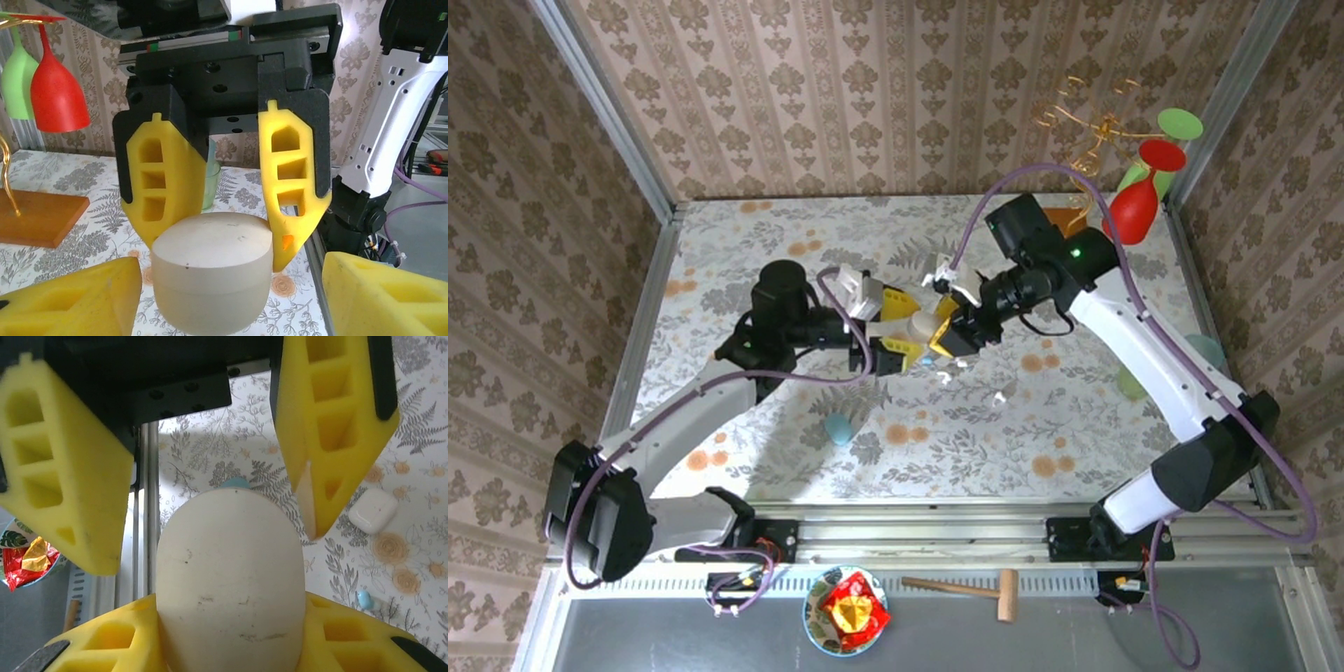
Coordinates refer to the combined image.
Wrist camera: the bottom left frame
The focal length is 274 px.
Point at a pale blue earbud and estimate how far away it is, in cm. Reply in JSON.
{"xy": [364, 600], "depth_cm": 31.5}
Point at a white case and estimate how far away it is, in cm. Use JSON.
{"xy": [230, 560], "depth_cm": 6.9}
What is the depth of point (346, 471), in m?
0.074
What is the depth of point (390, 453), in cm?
38.6
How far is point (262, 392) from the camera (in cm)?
47.9
